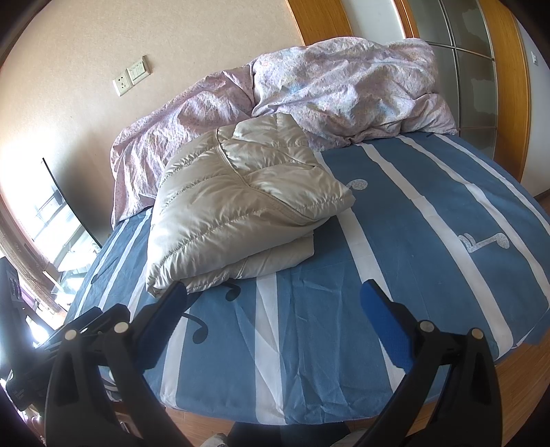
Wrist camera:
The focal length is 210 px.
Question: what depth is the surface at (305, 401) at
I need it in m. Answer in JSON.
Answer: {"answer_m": 0.143}

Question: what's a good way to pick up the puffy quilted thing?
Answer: grab a good handful of the fabric and lift it slowly so it doesn't drag the sheet along.

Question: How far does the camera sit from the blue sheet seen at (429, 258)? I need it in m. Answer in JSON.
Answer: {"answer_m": 0.207}

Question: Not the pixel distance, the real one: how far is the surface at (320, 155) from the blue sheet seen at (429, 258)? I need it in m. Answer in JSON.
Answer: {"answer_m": 0.360}

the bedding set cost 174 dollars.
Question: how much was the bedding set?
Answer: 174 dollars

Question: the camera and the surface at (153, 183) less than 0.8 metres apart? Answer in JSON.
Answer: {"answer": true}

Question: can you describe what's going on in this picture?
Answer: it's a bedroom seen from above a bed with a blue and white striped sheet. a puffy beige-grey quilted item sits near the wall, with a rumpled pale patterned cloth behind it. black gripper parts show along the bottom, and there's a wood floor and a wardrobe with sliding doors around the bed.

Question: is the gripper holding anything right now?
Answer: no, it looks empty

